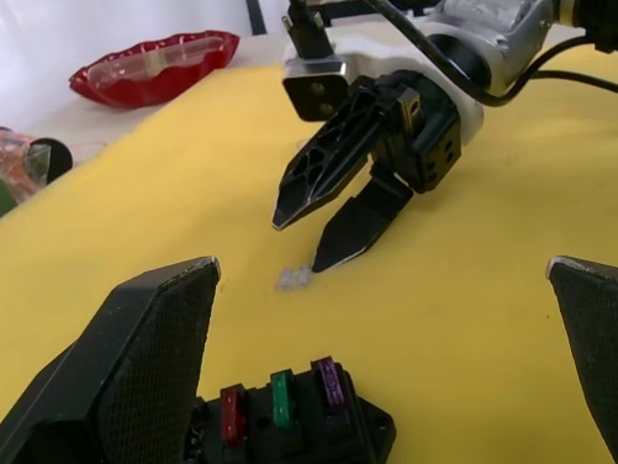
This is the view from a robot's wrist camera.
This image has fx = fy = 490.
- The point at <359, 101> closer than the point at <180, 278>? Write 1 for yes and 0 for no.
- 0
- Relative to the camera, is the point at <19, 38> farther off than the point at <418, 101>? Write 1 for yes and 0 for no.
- 1
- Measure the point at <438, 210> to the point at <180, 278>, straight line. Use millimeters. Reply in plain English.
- In the real scene, the point at <438, 210> and the point at <180, 278> are separated by 219 mm, point to point.
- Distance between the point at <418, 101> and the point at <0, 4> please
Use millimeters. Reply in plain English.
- The segment joining the point at <418, 101> and the point at <0, 4> has a length of 787 mm.
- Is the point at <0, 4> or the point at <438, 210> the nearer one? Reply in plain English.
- Out of the point at <0, 4> and the point at <438, 210>, closest to the camera is the point at <438, 210>.
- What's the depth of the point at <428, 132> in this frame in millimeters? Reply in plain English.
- The range from the camera to the point at <428, 132> is 253 mm.
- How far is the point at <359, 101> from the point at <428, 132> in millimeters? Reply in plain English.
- The distance separating the point at <359, 101> and the point at <428, 132> is roughly 40 mm.
